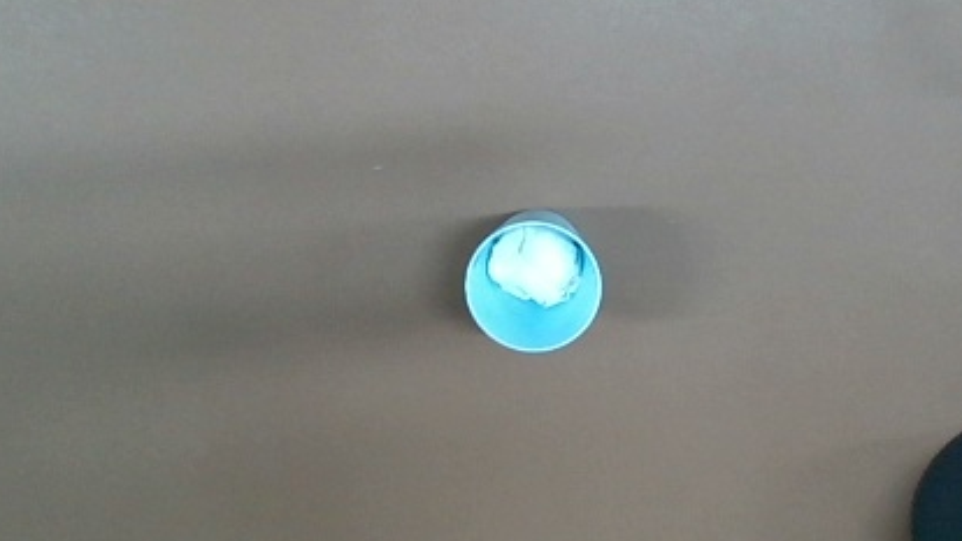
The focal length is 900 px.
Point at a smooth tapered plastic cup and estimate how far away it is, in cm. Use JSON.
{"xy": [519, 323], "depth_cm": 55.2}
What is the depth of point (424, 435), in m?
0.62
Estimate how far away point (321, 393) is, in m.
0.61
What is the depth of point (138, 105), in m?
0.56
